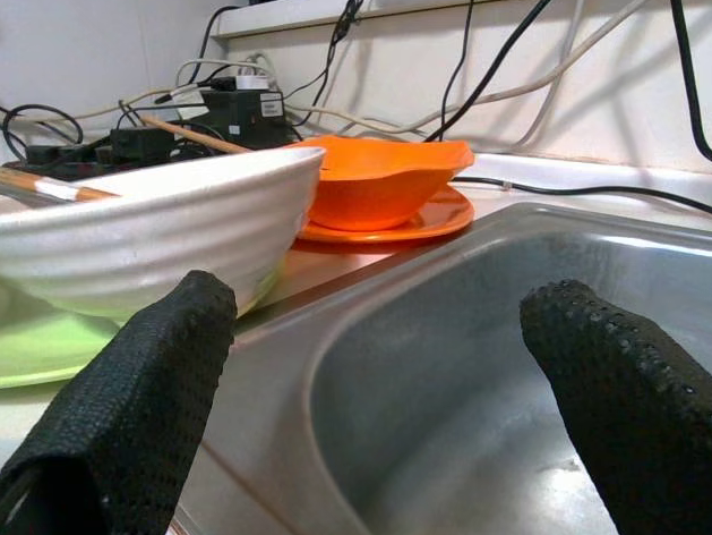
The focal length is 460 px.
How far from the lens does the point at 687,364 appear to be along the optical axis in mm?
67

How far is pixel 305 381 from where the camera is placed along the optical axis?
194 mm

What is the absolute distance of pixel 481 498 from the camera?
0.351 metres

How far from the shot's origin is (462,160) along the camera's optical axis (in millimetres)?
375

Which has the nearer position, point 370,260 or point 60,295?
point 60,295

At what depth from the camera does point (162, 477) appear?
6.7 centimetres

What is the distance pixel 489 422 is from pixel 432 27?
17.99 inches

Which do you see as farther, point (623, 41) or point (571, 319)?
point (623, 41)

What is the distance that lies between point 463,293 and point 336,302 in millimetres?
125

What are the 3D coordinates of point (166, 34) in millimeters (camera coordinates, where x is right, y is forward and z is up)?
(-326, 772, 401)

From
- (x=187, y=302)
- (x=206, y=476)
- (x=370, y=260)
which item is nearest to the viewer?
(x=187, y=302)

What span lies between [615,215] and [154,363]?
17.36 inches

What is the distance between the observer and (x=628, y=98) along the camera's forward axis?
17.41 inches

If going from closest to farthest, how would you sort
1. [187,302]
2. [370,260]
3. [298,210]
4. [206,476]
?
[187,302] → [206,476] → [298,210] → [370,260]

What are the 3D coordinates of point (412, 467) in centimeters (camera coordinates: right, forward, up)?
(4.1, 32.7, -14.3)

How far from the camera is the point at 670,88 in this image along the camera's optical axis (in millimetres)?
417

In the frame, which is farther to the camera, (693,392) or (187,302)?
(187,302)

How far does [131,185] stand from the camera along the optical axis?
0.292m

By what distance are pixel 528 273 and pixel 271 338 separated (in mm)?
251

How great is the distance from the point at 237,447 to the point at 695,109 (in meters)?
0.401

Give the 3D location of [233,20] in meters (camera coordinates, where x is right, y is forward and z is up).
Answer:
(-0.216, 0.791, 0.434)

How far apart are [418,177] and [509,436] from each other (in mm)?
242

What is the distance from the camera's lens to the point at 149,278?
0.563 feet
